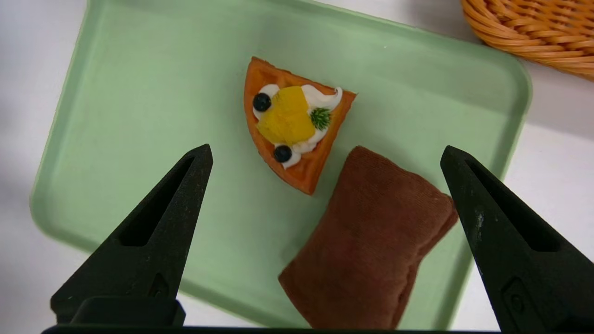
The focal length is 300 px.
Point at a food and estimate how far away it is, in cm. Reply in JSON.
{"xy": [297, 135], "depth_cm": 20.5}
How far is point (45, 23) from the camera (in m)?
0.295
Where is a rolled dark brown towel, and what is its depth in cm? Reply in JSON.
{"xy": [371, 245], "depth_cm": 18.6}
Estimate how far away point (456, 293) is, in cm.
23.7
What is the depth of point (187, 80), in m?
0.272
